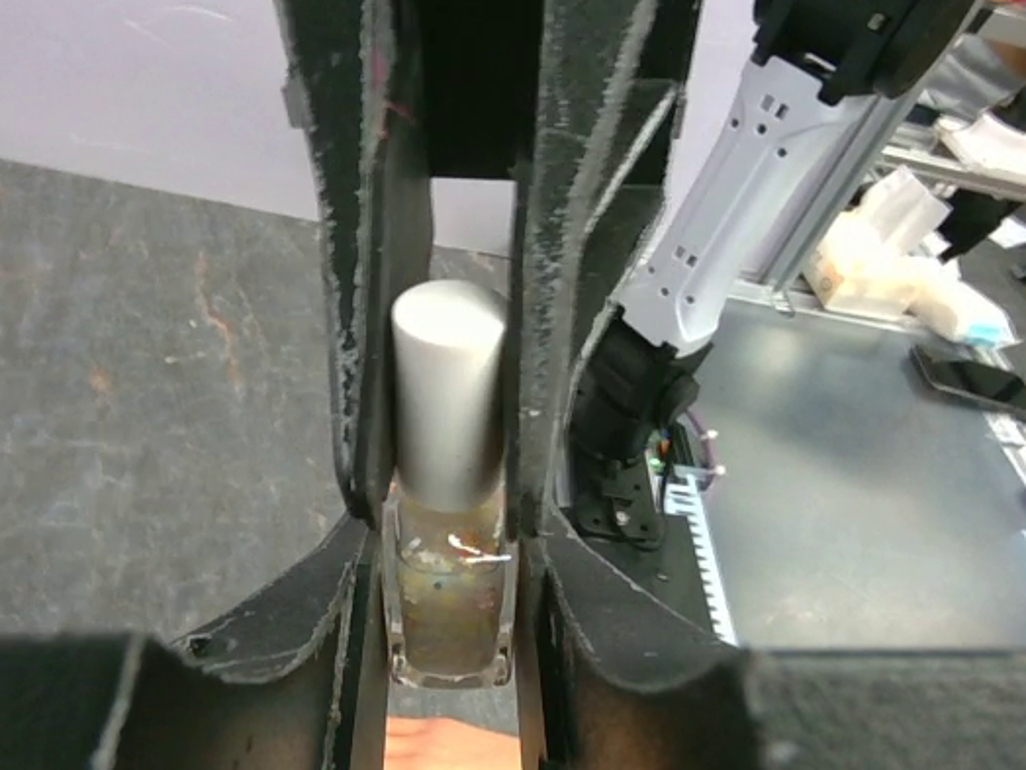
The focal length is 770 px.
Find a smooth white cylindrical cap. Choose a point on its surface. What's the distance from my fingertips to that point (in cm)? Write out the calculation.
Where the fingertips would meet: pixel (455, 496), depth ≈ 14.9 cm
Smooth white cylindrical cap: pixel (445, 320), depth ≈ 9.7 cm
Forward = object depth − fingertip depth = 9.7 − 14.9 = -5.2 cm
Right of the fingertips ≈ -0.1 cm
Down from the fingertips ≈ -2.9 cm
Total distance = √(forward² + right² + down²) = √((-5.2)² + (-0.1)² + (-2.9)²) = 6.0 cm
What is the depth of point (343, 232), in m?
0.099
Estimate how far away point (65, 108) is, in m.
0.761
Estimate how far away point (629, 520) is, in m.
0.608
